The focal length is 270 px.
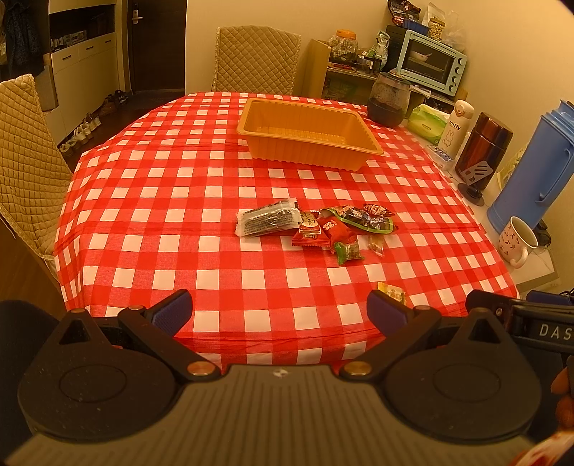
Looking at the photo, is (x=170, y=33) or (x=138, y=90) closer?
(x=170, y=33)

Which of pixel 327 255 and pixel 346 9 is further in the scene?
pixel 346 9

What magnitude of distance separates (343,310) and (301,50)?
1.523m

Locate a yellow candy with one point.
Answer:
[393,291]

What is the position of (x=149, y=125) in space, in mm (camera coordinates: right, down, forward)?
(-321, -246, 568)

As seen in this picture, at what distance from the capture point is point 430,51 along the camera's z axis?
3.538ft

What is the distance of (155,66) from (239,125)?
3033 millimetres

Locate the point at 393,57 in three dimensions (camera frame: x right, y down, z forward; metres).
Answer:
(0.629, -0.935, 1.167)

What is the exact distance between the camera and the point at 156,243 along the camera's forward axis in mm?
334

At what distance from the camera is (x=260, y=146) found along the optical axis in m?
0.469

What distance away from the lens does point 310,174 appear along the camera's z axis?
0.492 metres

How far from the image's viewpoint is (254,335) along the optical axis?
26.7 cm

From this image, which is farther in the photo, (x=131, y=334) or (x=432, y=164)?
(x=432, y=164)

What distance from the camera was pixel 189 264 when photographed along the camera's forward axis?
1.052 feet

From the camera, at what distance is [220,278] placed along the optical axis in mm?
312

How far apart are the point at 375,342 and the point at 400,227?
0.704 feet

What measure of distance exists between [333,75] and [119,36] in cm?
259.9

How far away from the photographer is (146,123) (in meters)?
0.580
